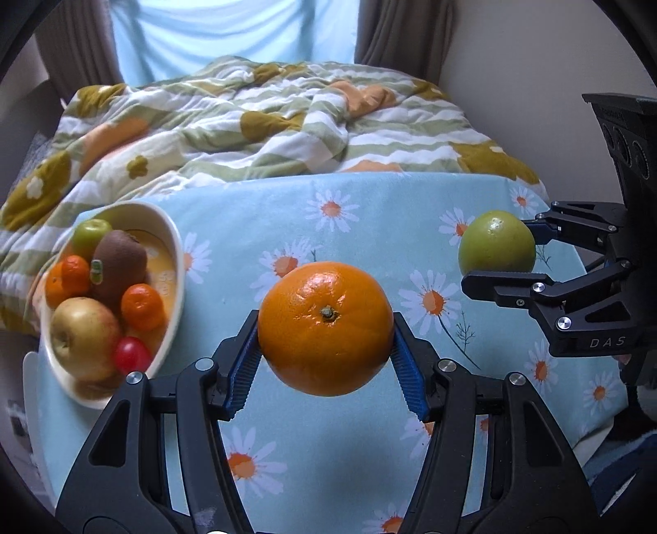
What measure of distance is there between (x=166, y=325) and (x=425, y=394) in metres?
0.191

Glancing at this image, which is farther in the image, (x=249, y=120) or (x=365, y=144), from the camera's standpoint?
(x=365, y=144)

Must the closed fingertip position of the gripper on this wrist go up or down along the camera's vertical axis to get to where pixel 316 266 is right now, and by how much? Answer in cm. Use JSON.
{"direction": "up", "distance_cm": 2.8}

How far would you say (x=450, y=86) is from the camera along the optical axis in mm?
948

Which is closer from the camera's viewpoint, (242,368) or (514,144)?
(242,368)

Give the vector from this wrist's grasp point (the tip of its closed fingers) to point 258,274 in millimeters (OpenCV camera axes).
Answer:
(-58, -15, 79)

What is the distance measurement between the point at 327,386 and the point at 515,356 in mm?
211

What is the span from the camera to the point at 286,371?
0.285ft

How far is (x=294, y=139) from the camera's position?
1.542 ft

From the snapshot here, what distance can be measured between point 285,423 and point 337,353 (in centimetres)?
11.7

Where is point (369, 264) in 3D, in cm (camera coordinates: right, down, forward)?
(3.8, 1.2, 22.1)

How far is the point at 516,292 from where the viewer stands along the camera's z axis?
10.6cm

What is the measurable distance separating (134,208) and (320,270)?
0.220 meters

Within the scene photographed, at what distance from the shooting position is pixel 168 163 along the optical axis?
51.9 centimetres

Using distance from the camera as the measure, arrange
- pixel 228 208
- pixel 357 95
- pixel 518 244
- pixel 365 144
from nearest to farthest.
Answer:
pixel 518 244 < pixel 228 208 < pixel 365 144 < pixel 357 95

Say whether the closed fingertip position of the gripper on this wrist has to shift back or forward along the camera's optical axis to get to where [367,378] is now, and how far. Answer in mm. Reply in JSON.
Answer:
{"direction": "back", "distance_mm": 40}

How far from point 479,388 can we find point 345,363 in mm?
49

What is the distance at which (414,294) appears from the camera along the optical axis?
8.22 inches

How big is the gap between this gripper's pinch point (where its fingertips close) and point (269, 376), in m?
0.080

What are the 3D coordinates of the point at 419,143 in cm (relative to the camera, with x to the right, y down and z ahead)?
(25.2, -29.0, 61.2)

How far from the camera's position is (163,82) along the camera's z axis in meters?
0.820

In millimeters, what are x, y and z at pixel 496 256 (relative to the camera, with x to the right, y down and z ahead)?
(100, 3, 126)

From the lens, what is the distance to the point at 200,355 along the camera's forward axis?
16.9 centimetres

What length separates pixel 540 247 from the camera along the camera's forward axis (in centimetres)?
24.9

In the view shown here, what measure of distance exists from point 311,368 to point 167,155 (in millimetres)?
651

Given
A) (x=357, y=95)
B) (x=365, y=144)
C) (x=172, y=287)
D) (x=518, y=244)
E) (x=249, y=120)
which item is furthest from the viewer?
(x=357, y=95)

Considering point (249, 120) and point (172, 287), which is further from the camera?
point (249, 120)
